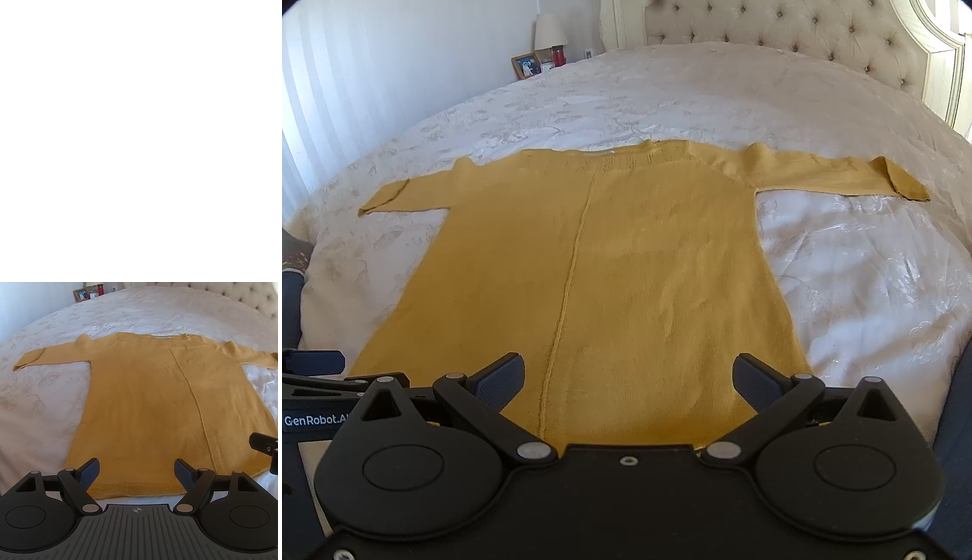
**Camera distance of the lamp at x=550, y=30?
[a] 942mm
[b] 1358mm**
b

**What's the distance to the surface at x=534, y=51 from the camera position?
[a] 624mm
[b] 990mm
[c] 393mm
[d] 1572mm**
d

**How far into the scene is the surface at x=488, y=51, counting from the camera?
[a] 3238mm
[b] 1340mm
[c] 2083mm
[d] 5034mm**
b

